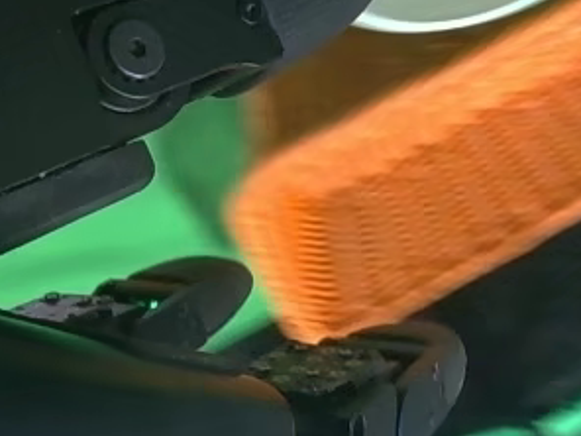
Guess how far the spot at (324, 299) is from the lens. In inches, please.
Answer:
17.4 inches.
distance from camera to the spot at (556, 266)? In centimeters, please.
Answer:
93.4 centimeters.
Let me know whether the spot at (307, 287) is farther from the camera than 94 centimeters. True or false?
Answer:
False.
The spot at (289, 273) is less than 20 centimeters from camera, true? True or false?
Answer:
False.
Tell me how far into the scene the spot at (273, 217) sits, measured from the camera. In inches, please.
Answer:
13.9 inches.
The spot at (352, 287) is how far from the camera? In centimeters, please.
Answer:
45.5 centimeters.
